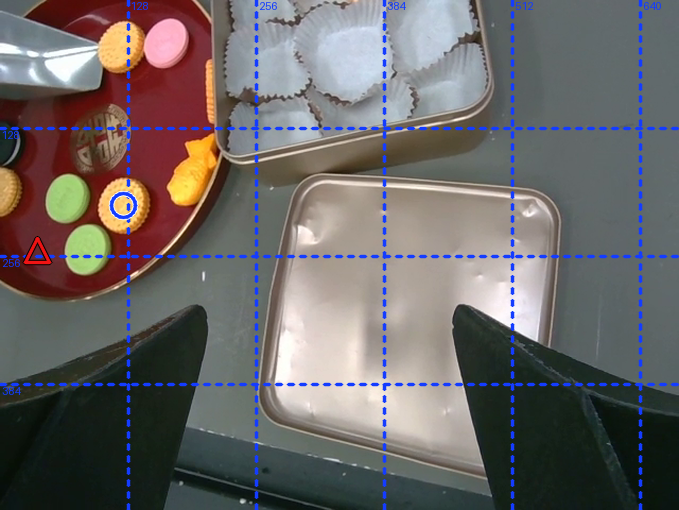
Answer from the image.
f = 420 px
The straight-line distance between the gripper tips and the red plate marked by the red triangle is 359 millimeters.
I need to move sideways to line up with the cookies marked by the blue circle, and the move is 178 millimeters to the left.
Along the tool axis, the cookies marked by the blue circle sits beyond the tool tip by 179 millimeters.
